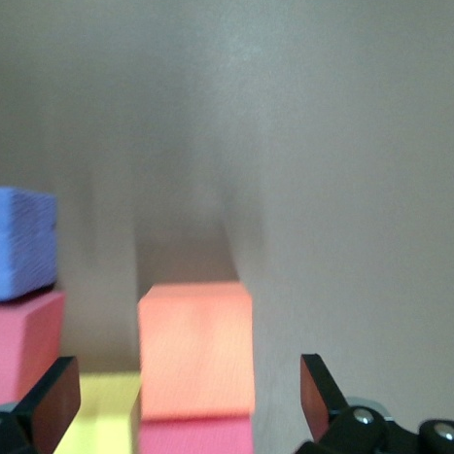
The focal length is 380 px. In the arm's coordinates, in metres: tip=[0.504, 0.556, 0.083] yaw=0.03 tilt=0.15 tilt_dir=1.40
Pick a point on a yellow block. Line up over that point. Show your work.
Yellow block: at (103, 427)
Where the gripper would land: (191, 344)
Offset right in the picture: about -0.045 m
Offset up in the picture: about -0.043 m
Picture right, in the arm's axes = (cos(yaw), sin(yaw)) = (cos(0.03), sin(0.03)) = (1.000, 0.030)
Picture up, in the arm's axes = (-sin(yaw), cos(yaw)) = (-0.030, 1.000)
Move = offset right * picture right + offset up * picture up = -0.045 * (1.000, 0.030) + (-0.043) * (-0.030, 1.000) = (-0.044, -0.044) m
New position = tip + move = (0.504, 0.556) + (-0.044, -0.044) = (0.460, 0.512) m
Length of the move = sqrt((-0.044)^2 + (-0.044)^2) = 0.062 m
Already lined up (within 0.02 m)? 0.062 >= 0.02, so no
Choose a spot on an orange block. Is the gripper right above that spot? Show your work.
Orange block: at (194, 325)
Where the gripper would land: (191, 344)
Offset right in the picture: about 0.001 m
Offset up in the picture: about 0.009 m
Picture right, in the arm's axes = (cos(yaw), sin(yaw)) = (cos(0.03), sin(0.03)) = (1.000, 0.030)
Picture up, in the arm's axes = (-sin(yaw), cos(yaw)) = (-0.030, 1.000)
Move = offset right * picture right + offset up * picture up = 0.001 * (1.000, 0.030) + 0.009 * (-0.030, 1.000) = (0.001, 0.009) m
New position = tip + move = (0.504, 0.556) + (0.001, 0.009) = (0.505, 0.565) m
Length of the move = sqrt(0.001^2 + 0.009^2) = 0.009 m
Lined up (within 0.02 m)? 0.009 < 0.02, so yes
